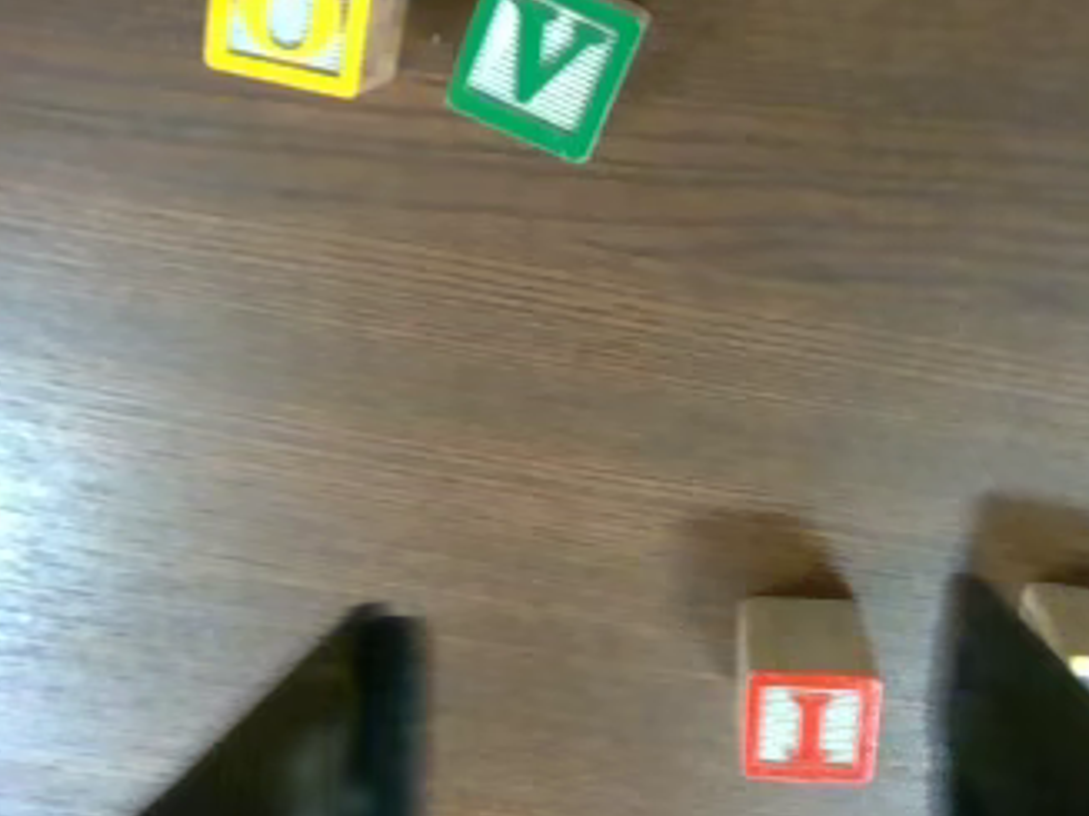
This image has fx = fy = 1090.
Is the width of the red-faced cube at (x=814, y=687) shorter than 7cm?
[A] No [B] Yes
[B] Yes
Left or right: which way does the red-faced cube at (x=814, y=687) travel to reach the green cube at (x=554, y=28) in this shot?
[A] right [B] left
[B] left
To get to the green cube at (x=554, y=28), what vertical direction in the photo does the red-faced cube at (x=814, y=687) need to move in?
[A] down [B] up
[B] up
